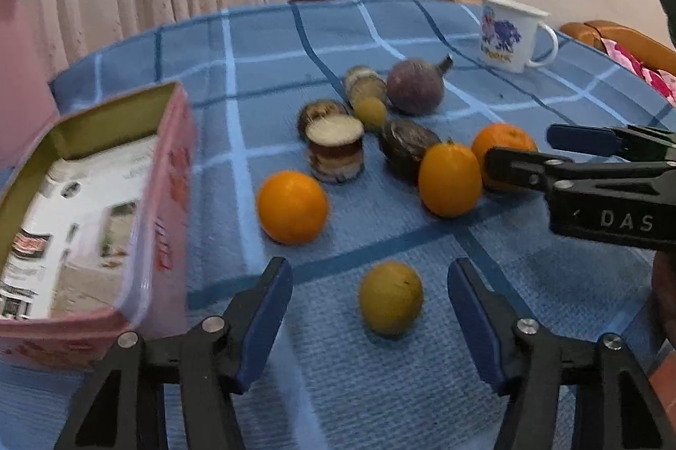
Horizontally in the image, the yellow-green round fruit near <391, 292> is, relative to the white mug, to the left.
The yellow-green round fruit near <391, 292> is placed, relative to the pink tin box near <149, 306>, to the right in this shot.
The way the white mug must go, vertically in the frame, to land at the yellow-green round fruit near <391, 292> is down.
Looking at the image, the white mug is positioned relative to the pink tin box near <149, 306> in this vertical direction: up.
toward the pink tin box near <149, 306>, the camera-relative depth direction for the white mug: closer
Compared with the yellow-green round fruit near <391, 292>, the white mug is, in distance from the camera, farther.
